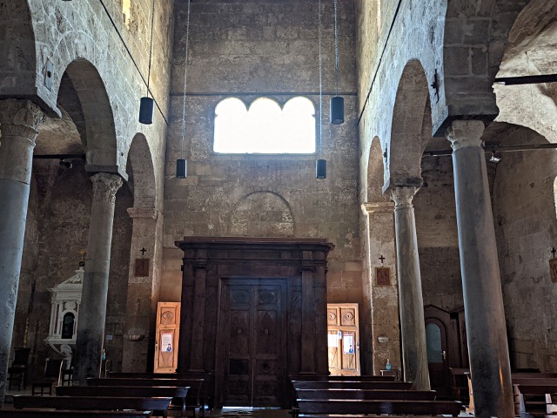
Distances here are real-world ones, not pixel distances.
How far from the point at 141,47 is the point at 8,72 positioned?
20.3ft

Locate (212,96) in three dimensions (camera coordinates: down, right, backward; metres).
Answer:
(-3.33, -1.94, -16.39)

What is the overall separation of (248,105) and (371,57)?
4.34 meters

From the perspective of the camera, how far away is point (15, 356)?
556 inches

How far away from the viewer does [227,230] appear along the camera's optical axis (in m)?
15.5

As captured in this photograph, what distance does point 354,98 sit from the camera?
53.2 feet

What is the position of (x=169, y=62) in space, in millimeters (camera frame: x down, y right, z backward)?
(-4271, -3182, -16130)

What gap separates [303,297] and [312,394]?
415cm

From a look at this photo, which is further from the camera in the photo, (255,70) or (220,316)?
(255,70)

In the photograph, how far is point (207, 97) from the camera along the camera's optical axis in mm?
16370

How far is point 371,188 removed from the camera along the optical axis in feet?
45.7

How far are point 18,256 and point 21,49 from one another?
106 inches

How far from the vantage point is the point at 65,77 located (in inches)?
392

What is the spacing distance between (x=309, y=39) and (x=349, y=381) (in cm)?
1100

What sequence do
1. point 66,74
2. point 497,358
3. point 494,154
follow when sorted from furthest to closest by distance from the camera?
point 494,154
point 66,74
point 497,358

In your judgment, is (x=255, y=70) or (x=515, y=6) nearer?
(x=515, y=6)

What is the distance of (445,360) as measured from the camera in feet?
48.5

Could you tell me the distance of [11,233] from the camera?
22.3 feet

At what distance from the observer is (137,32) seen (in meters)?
12.7

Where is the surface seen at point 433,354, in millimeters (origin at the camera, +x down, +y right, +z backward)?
(3865, 4117, -14815)

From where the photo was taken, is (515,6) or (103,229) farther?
(103,229)

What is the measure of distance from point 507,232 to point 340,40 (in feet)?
23.9

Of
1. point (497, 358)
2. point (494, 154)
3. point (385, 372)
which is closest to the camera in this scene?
point (497, 358)
